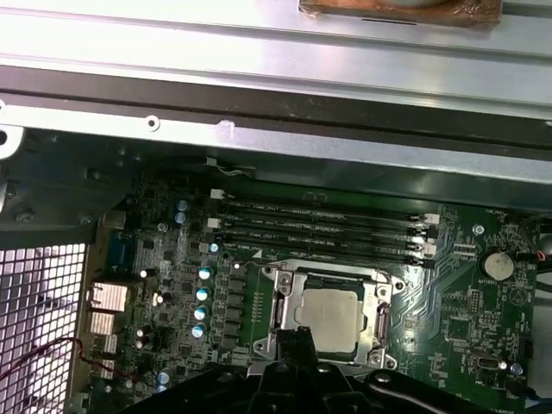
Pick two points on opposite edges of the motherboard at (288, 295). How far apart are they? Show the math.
Actual size ≈ 28.3 cm
Edge pixels: (125, 289), (532, 306)
Apparent size = √((532 − 125)² + (306 − 289)²) = 407 px
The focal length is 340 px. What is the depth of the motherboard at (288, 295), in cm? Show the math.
Depth = focal length × actual size ÷ apparent size = 340 × 28.3 ÷ 407 = 23.6 cm
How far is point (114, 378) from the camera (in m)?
0.242
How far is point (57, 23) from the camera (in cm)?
28.7
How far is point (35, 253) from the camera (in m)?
0.175
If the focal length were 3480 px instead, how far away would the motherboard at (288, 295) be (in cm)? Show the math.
Depth = focal length × actual size ÷ apparent size = 3480 × 28.3 ÷ 407 = 242.0 cm
